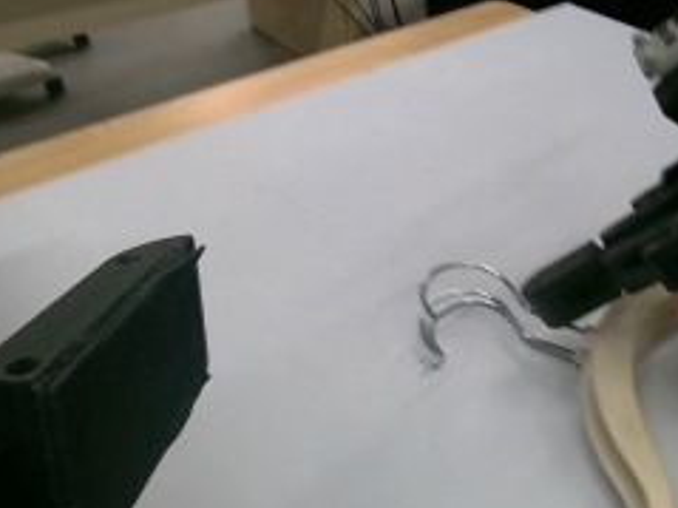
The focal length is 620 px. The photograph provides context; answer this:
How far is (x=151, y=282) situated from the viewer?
0.083m

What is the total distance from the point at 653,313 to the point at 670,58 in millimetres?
132

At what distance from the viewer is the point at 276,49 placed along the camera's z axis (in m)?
2.013

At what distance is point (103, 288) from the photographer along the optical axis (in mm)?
81

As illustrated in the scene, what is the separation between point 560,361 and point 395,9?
6.054 feet

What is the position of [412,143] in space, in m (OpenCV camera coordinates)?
(0.055, -0.082, 0.451)

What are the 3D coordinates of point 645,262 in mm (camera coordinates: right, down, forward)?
(122, 4, 234)

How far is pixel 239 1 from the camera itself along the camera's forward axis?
2332 mm

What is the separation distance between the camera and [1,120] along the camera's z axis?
1.734 meters

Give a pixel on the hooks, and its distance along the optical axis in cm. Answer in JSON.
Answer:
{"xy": [472, 299], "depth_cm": 33.0}

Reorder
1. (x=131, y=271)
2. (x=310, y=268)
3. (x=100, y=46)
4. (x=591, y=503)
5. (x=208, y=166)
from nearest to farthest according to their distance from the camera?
1. (x=131, y=271)
2. (x=591, y=503)
3. (x=310, y=268)
4. (x=208, y=166)
5. (x=100, y=46)

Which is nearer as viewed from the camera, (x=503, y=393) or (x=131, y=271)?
(x=131, y=271)

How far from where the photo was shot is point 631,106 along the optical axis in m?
0.479

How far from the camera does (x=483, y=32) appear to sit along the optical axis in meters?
0.602

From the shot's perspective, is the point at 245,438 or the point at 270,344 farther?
the point at 270,344

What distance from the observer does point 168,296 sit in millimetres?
86

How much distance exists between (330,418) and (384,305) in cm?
7.4

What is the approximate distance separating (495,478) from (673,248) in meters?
0.119
